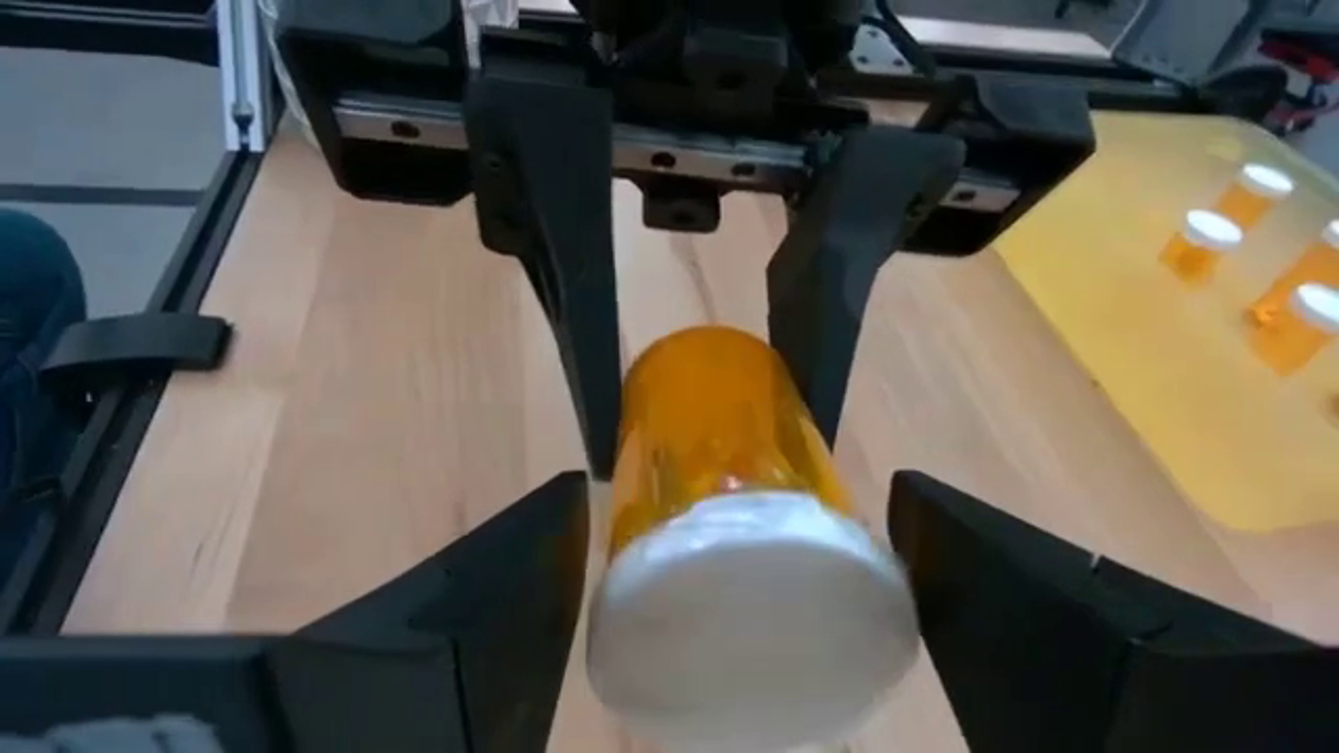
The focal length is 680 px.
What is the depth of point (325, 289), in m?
0.311
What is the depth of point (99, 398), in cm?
25.8
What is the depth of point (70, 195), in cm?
143.4
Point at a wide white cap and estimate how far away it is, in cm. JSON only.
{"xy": [1266, 180], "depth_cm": 38.5}
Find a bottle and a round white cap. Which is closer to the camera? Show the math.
Bottle: at (1206, 239), depth ~ 33.4 cm
Round white cap: at (756, 636), depth ~ 8.8 cm
Compare the depths: 8.8 < 33.4
Closer to the camera: round white cap
